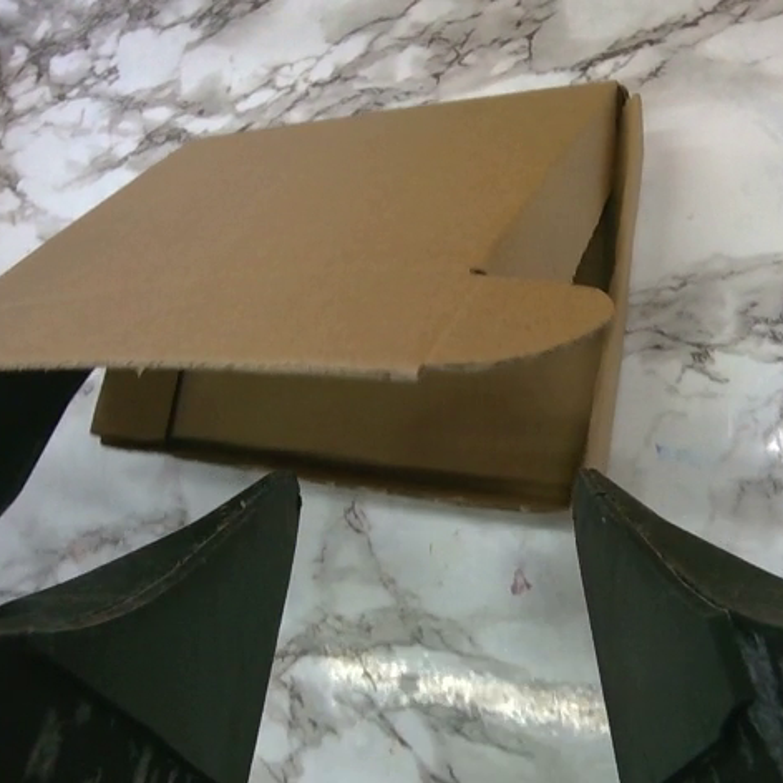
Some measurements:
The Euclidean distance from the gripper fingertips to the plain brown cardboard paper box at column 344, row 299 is 5 centimetres.
